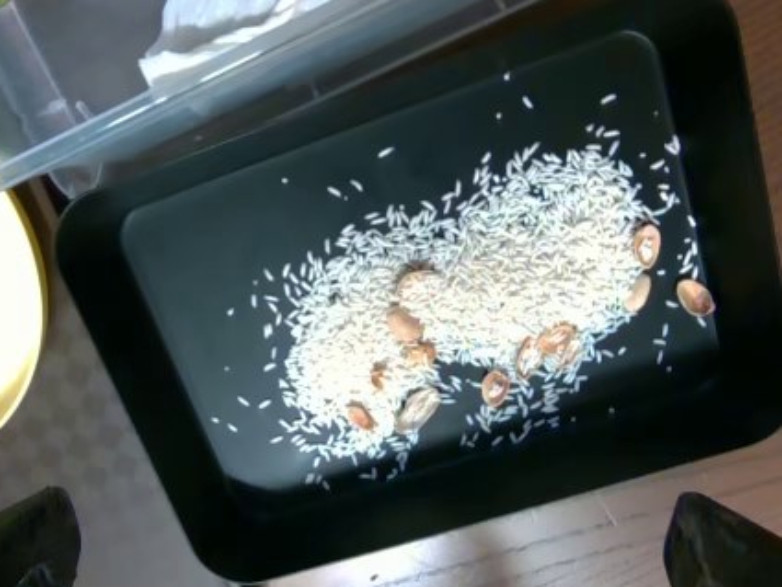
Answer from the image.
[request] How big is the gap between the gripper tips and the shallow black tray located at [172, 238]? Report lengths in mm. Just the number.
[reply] 214
